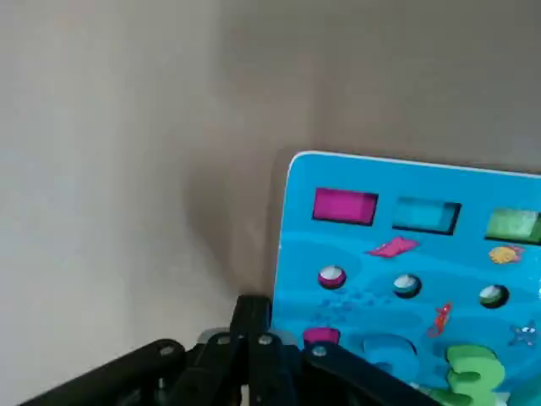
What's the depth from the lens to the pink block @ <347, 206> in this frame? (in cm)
13.2
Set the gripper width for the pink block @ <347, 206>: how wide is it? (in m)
0.013
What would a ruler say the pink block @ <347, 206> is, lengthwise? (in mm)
25
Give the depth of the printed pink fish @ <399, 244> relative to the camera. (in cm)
13.5
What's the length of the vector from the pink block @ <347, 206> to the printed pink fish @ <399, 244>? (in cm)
2.7
